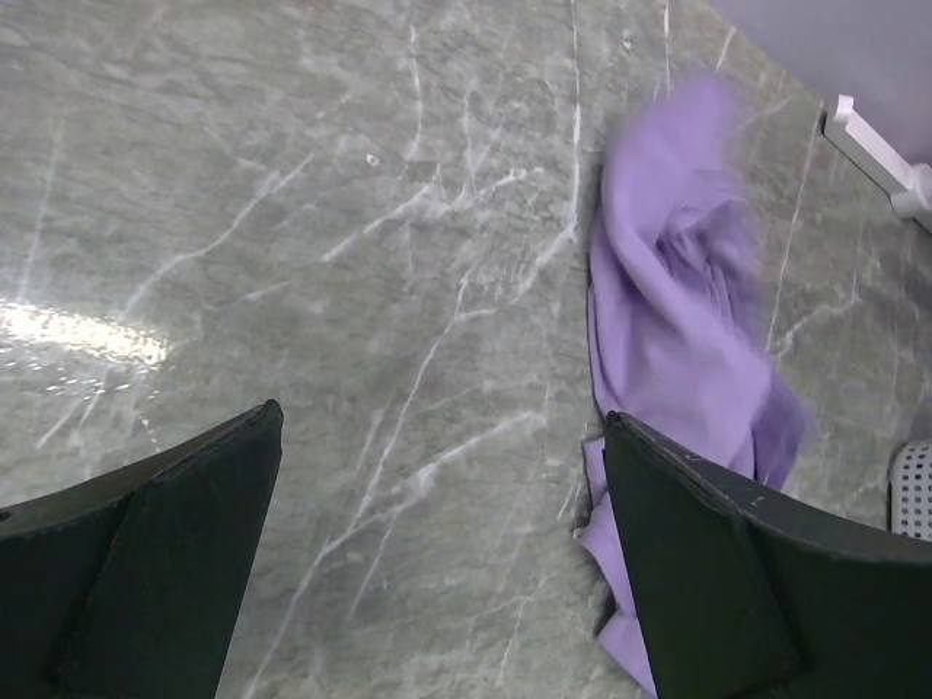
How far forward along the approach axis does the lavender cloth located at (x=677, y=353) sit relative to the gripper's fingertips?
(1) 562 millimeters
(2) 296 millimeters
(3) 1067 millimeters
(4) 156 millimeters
4
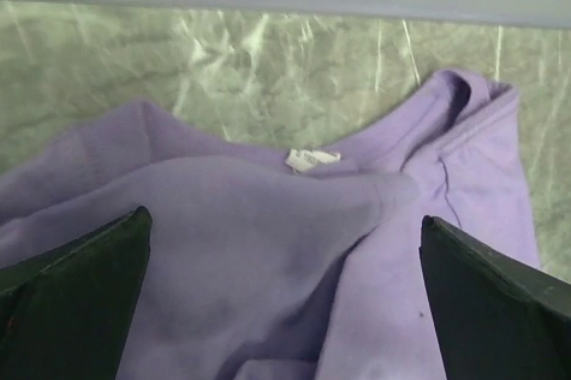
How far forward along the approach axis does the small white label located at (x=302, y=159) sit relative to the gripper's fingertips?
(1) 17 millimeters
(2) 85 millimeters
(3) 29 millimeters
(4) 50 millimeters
4
